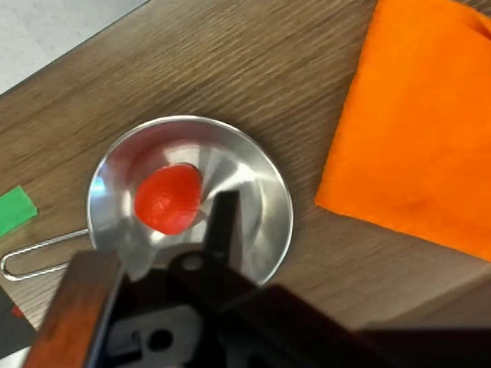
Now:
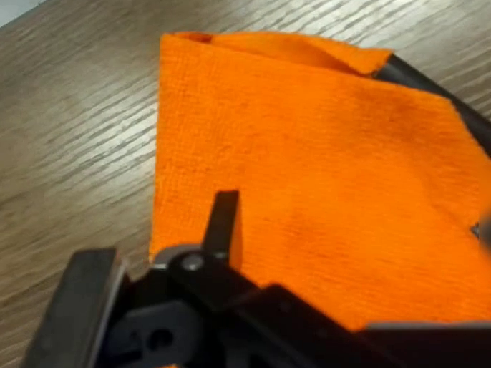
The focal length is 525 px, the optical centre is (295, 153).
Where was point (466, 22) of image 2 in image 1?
out of view
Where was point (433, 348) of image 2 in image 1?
on the gripper
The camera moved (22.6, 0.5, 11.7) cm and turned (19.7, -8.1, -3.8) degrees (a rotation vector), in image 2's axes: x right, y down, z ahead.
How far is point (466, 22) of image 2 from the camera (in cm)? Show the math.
Same point in image 1: out of view, so can't triangulate
Estimated depth ≈ 20.7 cm
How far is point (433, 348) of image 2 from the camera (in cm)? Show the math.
Same point in image 1: it moves with the camera, so can't triangulate
Estimated depth ≈ 9.1 cm
